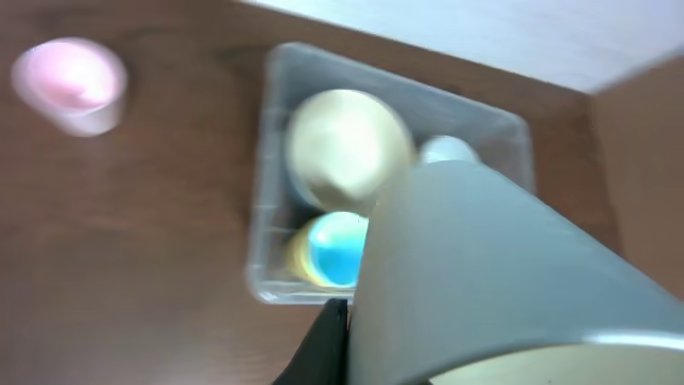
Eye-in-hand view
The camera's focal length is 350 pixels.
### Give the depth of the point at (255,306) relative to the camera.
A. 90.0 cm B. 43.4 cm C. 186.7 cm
B. 43.4 cm

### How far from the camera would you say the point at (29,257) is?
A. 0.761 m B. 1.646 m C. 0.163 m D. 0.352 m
D. 0.352 m

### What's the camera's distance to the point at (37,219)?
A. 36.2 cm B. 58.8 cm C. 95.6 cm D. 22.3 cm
A. 36.2 cm

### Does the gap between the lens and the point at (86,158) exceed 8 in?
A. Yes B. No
A. Yes

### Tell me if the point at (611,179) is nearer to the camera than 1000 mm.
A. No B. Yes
B. Yes

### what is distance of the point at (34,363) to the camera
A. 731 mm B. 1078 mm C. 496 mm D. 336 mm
D. 336 mm

